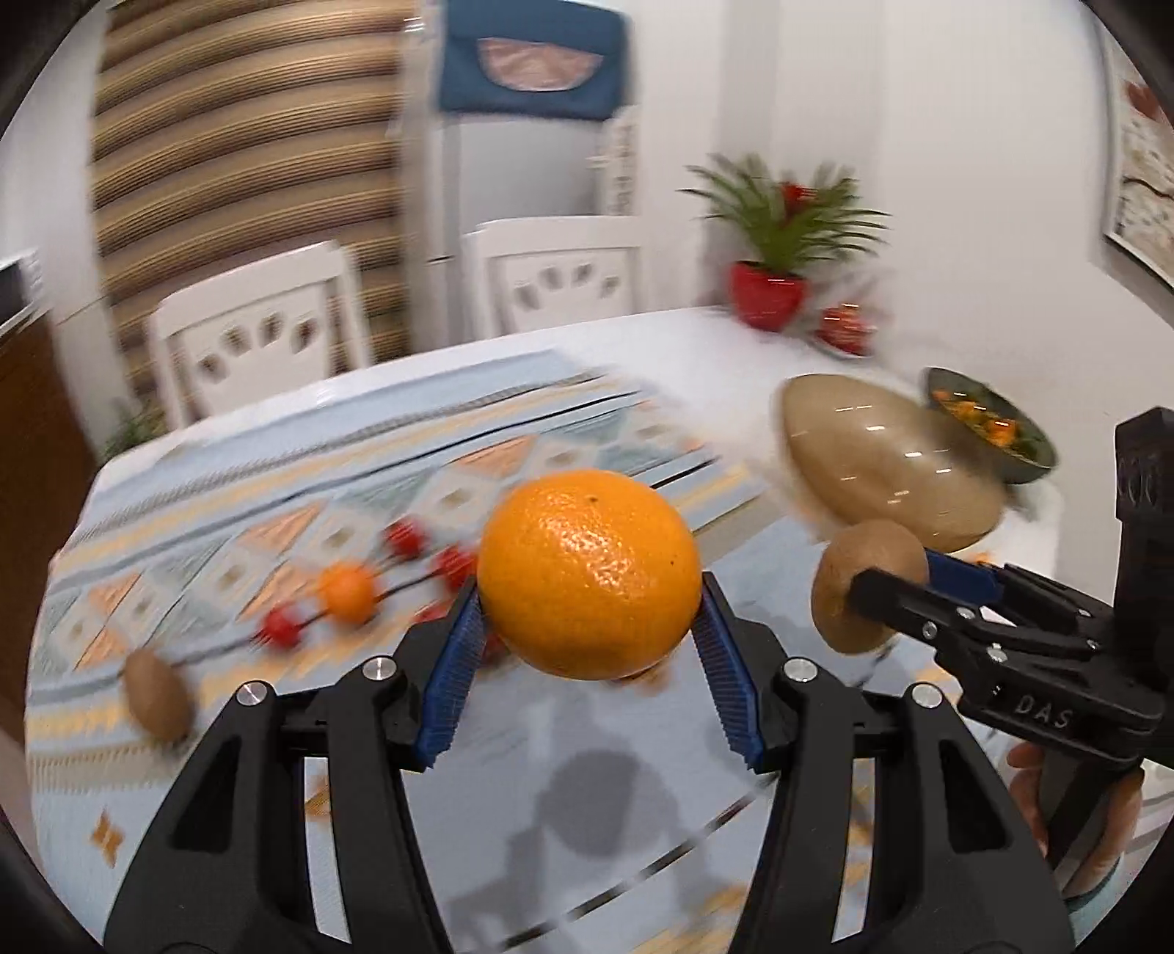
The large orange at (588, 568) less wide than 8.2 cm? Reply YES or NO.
YES

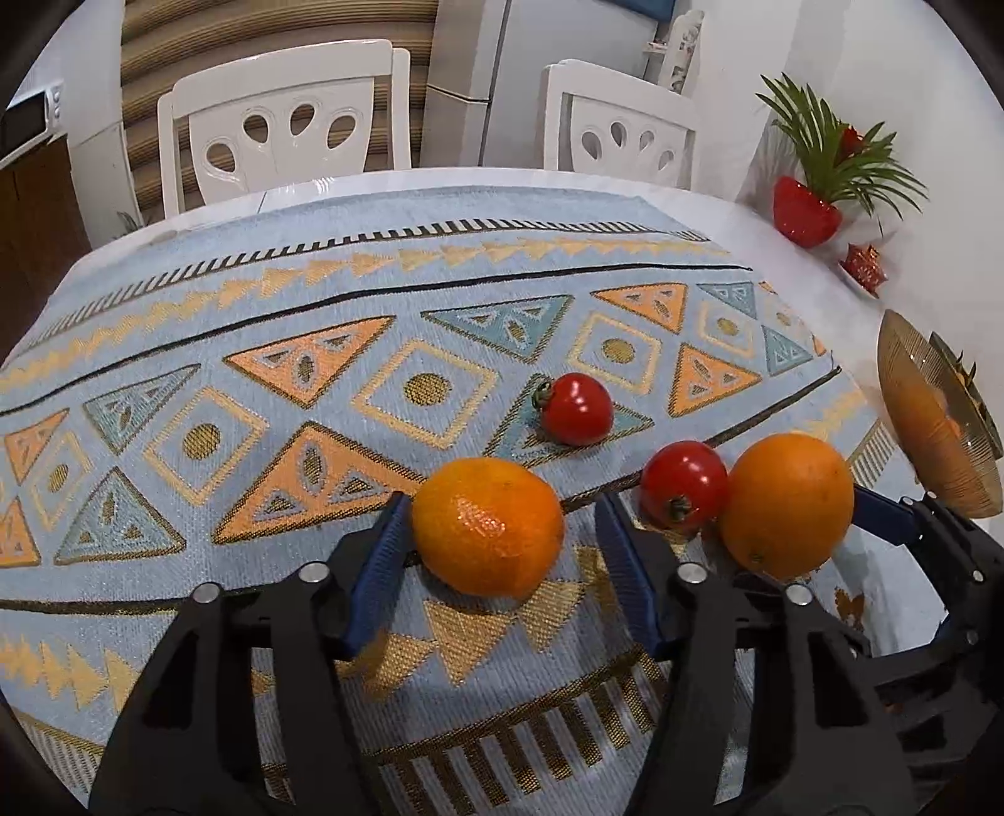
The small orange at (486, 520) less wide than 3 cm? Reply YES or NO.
NO

